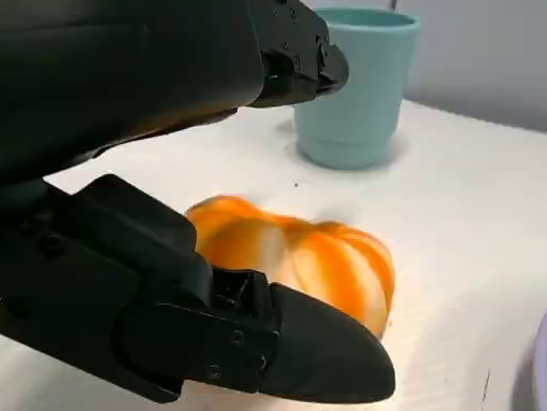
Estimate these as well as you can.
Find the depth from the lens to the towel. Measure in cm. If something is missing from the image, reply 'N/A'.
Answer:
N/A
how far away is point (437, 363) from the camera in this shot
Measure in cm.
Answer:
17.2
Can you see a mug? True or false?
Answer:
true
